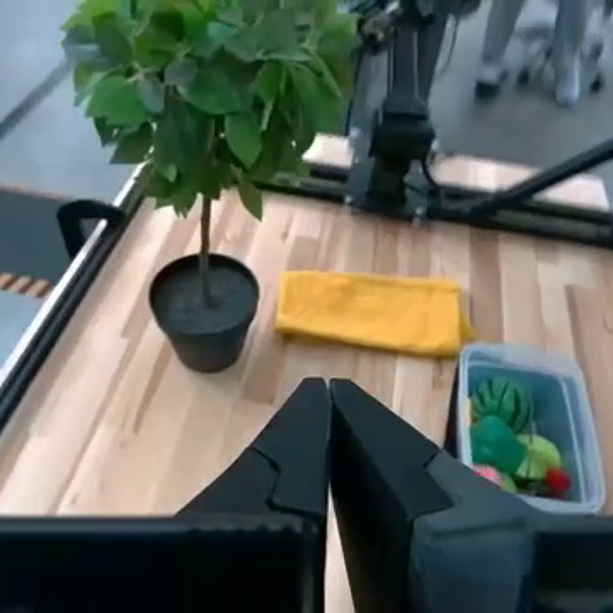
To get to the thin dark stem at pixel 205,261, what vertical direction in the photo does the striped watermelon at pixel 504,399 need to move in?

up

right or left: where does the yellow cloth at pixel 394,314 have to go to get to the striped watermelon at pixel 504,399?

right

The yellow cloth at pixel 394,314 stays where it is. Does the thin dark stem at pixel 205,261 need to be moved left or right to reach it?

right

